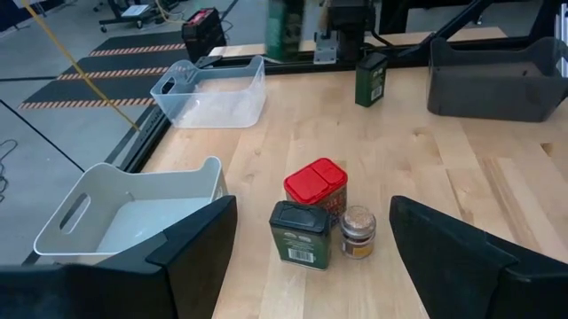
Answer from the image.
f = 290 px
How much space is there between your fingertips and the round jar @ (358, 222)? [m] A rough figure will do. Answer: Approx. 0.21 m
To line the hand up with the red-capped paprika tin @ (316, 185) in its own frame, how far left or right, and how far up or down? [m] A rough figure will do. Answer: Right by 0.02 m, down by 0.08 m
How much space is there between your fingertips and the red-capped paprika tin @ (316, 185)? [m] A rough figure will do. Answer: Approx. 0.21 m
